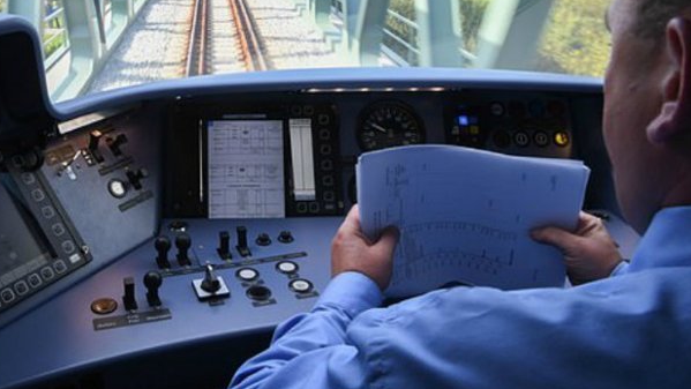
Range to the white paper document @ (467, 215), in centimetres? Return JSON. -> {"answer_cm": 101.2}
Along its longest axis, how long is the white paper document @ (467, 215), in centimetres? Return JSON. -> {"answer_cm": 27.1}
